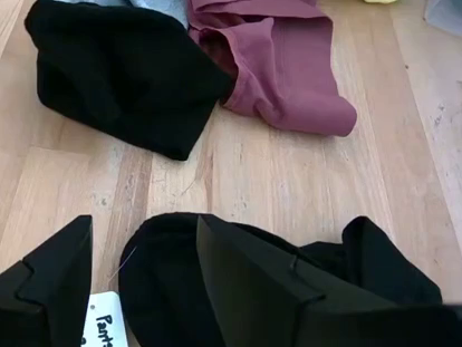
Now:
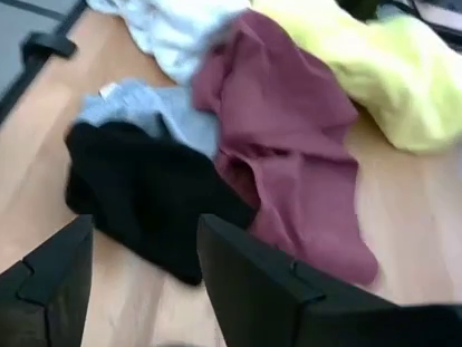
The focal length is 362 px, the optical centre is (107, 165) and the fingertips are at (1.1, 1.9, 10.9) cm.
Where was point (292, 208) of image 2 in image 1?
[269, 71]
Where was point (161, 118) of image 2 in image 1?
out of view
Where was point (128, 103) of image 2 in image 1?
out of view
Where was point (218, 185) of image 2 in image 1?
[193, 53]
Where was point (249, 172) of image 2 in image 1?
[223, 43]
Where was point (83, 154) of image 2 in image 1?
[51, 38]
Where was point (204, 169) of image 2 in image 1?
[179, 39]
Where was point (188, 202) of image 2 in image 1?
[165, 74]
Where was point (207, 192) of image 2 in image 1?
[184, 64]
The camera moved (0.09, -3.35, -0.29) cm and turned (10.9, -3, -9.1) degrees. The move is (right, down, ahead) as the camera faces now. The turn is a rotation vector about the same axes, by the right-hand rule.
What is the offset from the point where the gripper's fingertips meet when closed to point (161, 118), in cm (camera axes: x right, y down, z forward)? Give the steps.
Same point in image 1: out of view, so can't triangulate
Depth by eye ≈ 29.9 cm
Right of the camera = (x − centre x) × depth / focal length = (161 − 107) × 29.9 / 362 = 4.5 cm
Down from the camera = (y − centre y) × depth / focal length = (118 − 165) × 29.9 / 362 = -3.9 cm
From the fingertips = (right, down, depth) − fingertips = (4.5, -3.9, 29.9) − (1.1, 1.9, 10.9) = (3.4, -5.8, 19.0) cm
Would closing now pinch that exact spot? no
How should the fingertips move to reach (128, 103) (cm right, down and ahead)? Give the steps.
Same point in image 1: out of view, so can't triangulate
Depth by eye ≈ 33.4 cm
Right of the camera = (x − centre x) × depth / focal length = (128 − 107) × 33.4 / 362 = 1.9 cm
Down from the camera = (y − centre y) × depth / focal length = (103 − 165) × 33.4 / 362 = -5.7 cm
From the fingertips = (right, down, depth) − fingertips = (1.9, -5.7, 33.4) − (1.1, 1.9, 10.9) = (0.8, -7.6, 22.5) cm
Would closing now pinch that exact spot? no
